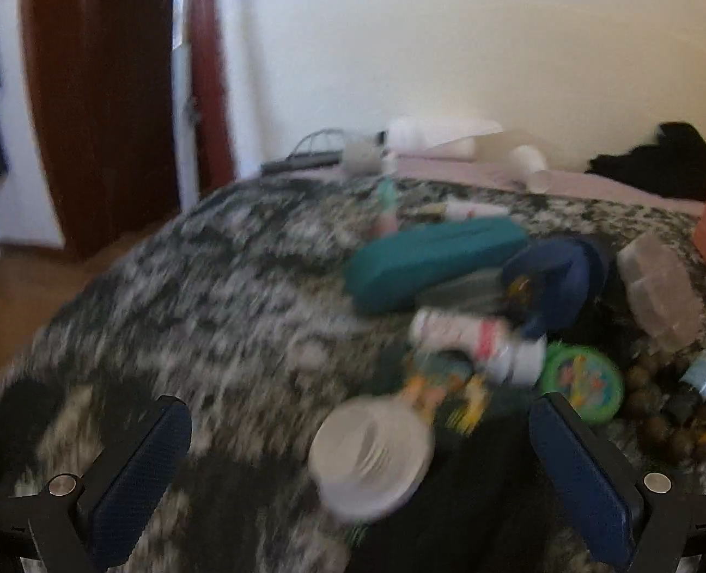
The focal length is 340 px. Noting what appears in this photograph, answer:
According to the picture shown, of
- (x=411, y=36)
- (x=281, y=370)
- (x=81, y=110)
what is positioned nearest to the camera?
(x=281, y=370)

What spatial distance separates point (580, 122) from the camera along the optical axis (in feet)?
2.00

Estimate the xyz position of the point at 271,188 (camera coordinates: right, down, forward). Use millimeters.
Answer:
(-123, -146, 571)

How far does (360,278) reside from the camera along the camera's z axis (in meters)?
0.28

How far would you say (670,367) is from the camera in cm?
21.0

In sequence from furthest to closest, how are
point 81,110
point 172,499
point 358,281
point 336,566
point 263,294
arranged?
point 81,110 → point 263,294 → point 358,281 → point 172,499 → point 336,566

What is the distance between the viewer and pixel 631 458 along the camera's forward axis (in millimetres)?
172

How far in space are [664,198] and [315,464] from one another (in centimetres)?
65.8

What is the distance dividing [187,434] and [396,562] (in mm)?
110

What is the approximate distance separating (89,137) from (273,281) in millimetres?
1575

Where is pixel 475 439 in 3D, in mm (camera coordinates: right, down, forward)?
(59, 74, 173)

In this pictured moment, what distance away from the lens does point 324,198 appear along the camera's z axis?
515 mm

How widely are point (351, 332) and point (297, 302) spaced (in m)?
0.06

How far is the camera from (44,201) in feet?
4.61

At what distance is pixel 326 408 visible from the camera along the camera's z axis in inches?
8.98

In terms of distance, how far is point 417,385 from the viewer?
20.0cm

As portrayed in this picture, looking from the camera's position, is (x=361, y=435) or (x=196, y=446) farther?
(x=196, y=446)

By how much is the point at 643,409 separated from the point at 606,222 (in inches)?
12.50

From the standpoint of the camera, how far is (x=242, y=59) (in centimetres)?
76.4

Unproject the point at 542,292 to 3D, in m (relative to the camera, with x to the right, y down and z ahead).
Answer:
(0.104, 0.004, 0.200)

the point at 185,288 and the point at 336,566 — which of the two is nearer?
the point at 336,566

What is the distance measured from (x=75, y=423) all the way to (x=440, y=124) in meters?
0.67

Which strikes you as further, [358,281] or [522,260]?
[358,281]
